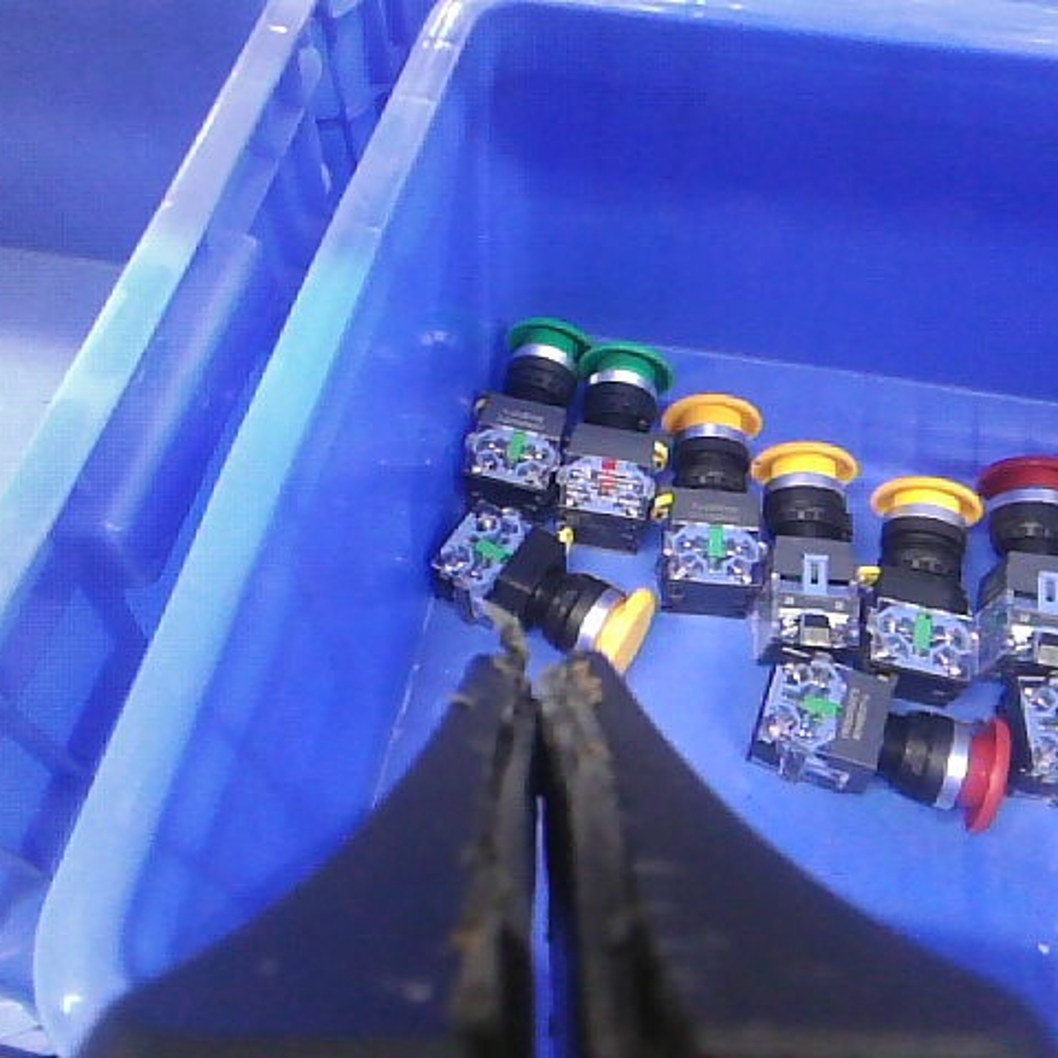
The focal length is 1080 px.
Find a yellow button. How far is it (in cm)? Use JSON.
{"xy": [799, 457], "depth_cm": 39.7}
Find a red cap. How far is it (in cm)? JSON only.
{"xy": [1028, 472], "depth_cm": 39.1}
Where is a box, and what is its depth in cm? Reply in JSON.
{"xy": [935, 230], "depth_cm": 38.5}
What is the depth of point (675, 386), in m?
0.456
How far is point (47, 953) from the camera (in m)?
0.193
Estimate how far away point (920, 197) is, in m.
0.375
